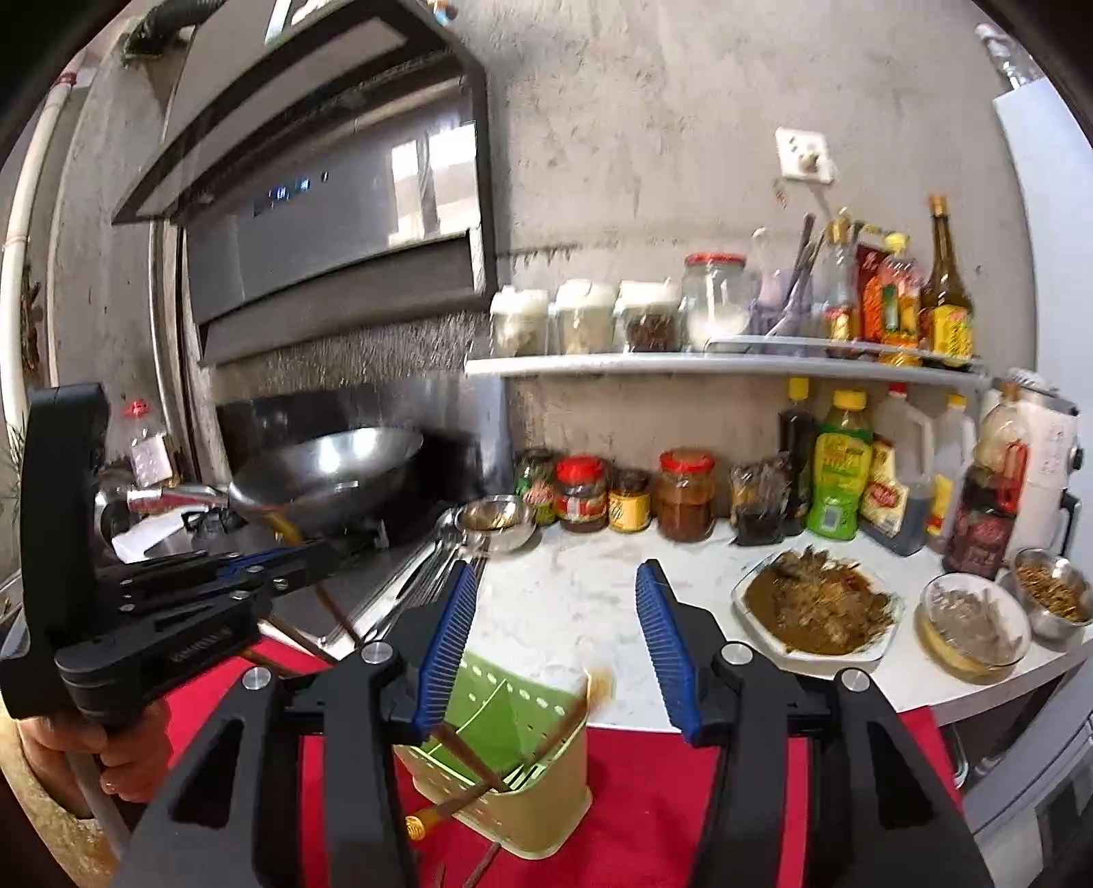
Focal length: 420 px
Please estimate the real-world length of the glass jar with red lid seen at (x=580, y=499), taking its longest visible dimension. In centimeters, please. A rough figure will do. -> 12 centimetres
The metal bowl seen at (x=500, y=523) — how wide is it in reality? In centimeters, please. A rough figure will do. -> 12 centimetres
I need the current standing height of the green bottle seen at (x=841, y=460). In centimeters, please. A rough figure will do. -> 23 centimetres
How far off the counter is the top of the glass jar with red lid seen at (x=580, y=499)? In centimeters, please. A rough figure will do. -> 11 centimetres
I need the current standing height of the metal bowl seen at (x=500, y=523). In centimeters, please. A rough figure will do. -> 6 centimetres
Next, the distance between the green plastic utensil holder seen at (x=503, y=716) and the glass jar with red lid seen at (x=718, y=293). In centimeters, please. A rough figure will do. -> 52 centimetres
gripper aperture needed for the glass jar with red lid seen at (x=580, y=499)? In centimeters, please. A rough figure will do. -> 8 centimetres
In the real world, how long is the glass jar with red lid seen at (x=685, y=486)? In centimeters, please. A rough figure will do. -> 14 centimetres
